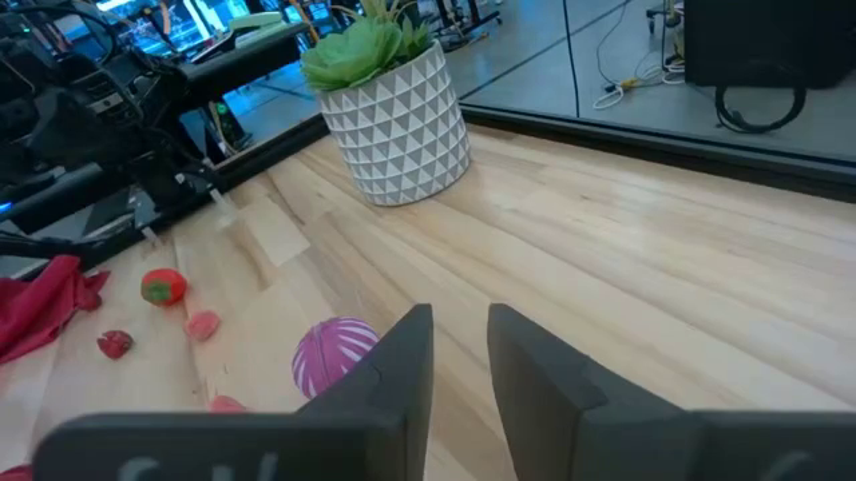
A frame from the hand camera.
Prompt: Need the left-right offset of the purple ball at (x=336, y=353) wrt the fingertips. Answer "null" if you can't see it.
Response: 0.062 meters to the left.

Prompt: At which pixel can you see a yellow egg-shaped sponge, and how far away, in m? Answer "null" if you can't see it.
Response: null

